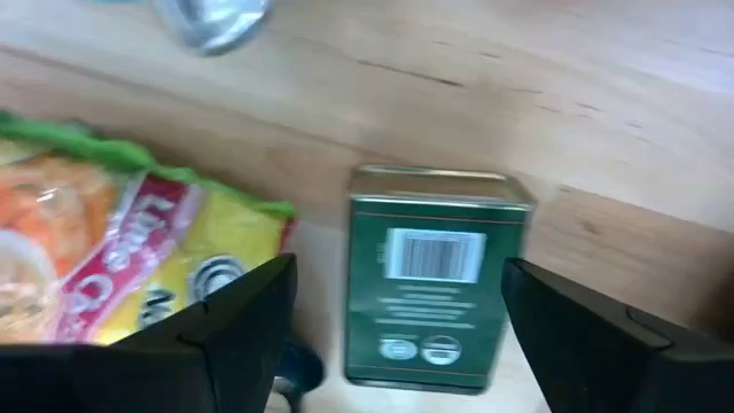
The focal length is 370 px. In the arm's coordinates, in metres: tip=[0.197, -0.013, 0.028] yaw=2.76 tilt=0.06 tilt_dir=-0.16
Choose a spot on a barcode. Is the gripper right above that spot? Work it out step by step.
Barcode: pixel (431, 256)
Going straight down, the gripper lands at: (402, 248)
Offset right in the image ≈ 0.010 m
Offset up in the image ≈ -0.004 m
Image right, in the arm's axes = (cos(yaw), sin(yaw)) = (cos(2.76), sin(2.76)) = (-0.928, 0.372)
Image up, in the arm's axes = (-sin(yaw), cos(yaw)) = (-0.372, -0.928)
Move = offset right × image right + offset up × image up = 0.010 × (-0.928, 0.372) + (-0.004) × (-0.372, -0.928) = (-0.008, 0.007) m
Goal = tip + move = (0.197, -0.013) + (-0.008, 0.007) = (0.189, -0.006) m
Distance to move = √((-0.008)² + 0.007²) = 0.011 m
Lined up (within 0.02 m)? 0.011 < 0.02, so yes
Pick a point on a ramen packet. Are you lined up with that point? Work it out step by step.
Ramen packet: pixel (131, 234)
Going straight down, the gripper lands at: (402, 248)
Offset right in the image ≈ -0.092 m
Offset up in the image ≈ 0.002 m
Image right, in the arm's axes = (cos(yaw), sin(yaw)) = (cos(2.76), sin(2.76)) = (-0.928, 0.372)
Image up, in the arm's axes = (-sin(yaw), cos(yaw)) = (-0.372, -0.928)
Move = offset right × image right + offset up × image up = -0.092 × (-0.928, 0.372) + 0.002 × (-0.372, -0.928) = (0.085, -0.036) m
Goal = tip + move = (0.197, -0.013) + (0.085, -0.036) = (0.282, -0.049) m
Distance to move = √(0.085² + (-0.036)²) = 0.092 m
Lined up (within 0.02 m)? 0.092 ≥ 0.02, so no
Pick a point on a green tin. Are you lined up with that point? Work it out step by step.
Green tin: pixel (437, 218)
Going straight down, the gripper lands at: (402, 248)
Offset right in the image ≈ 0.011 m
Offset up in the image ≈ 0.011 m
Image right, in the arm's axes = (cos(yaw), sin(yaw)) = (cos(2.76), sin(2.76)) = (-0.928, 0.372)
Image up, in the arm's axes = (-sin(yaw), cos(yaw)) = (-0.372, -0.928)
Move = offset right × image right + offset up × image up = 0.011 × (-0.928, 0.372) + 0.011 × (-0.372, -0.928) = (-0.014, -0.006) m
Goal = tip + move = (0.197, -0.013) + (-0.014, -0.006) = (0.183, -0.019) m
Distance to move = √((-0.014)² + (-0.006)²) = 0.015 m
Lined up (within 0.02 m)? 0.015 < 0.02, so yes
